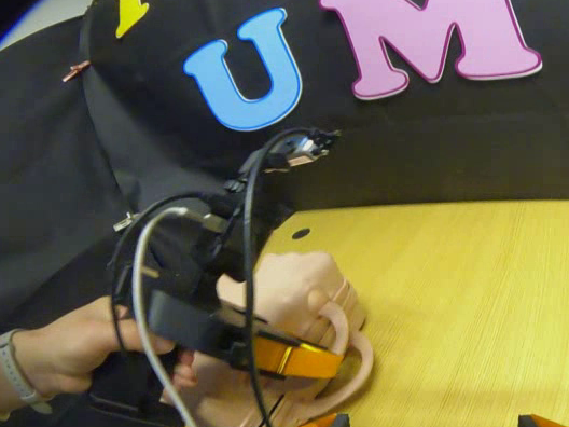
What's the range from the camera to the point at (232, 146) (mm)? A rough figure will do.
907 mm
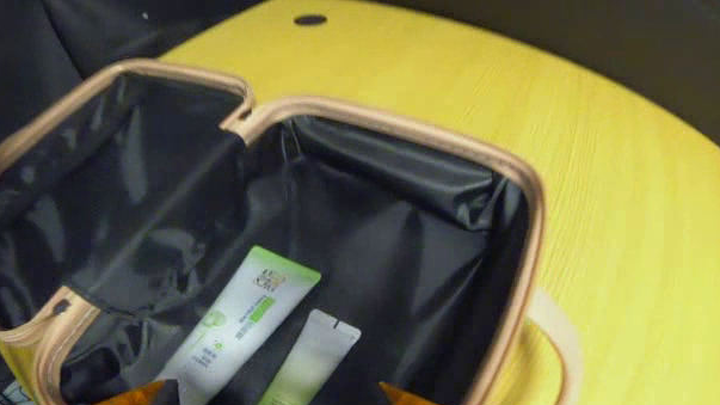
What's the range from the camera to the point at (330, 87) (mm)? A rough figure will do.
450 mm
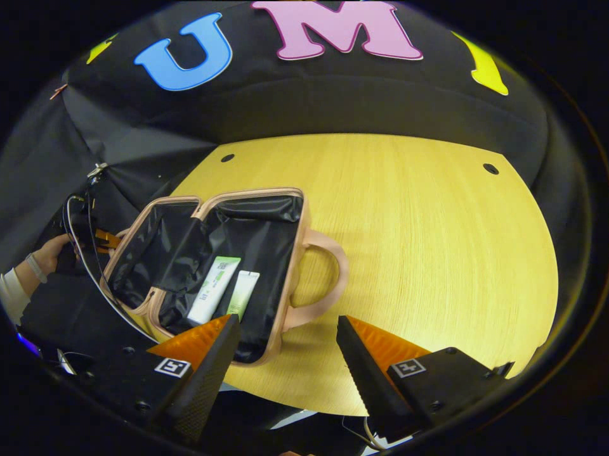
What's the range from the camera to the point at (208, 359) (mm)? A rough figure will do.
73 mm
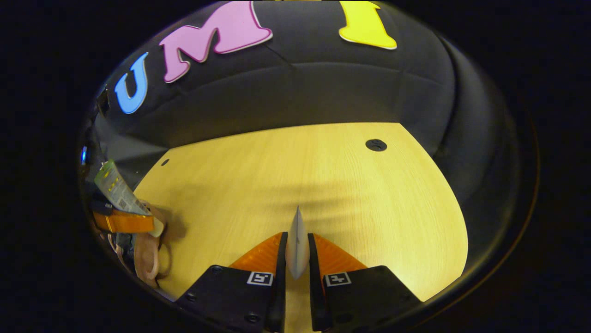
What's the range from the camera to the point at (333, 117) (mm)? A rough figure will do.
395 mm
